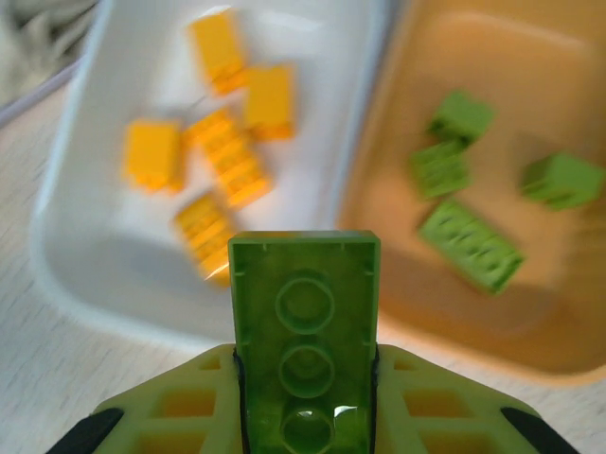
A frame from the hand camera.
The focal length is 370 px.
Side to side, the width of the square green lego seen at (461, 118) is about 32 mm.
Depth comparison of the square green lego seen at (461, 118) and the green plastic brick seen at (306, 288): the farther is the square green lego.
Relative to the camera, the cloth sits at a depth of 248 mm.
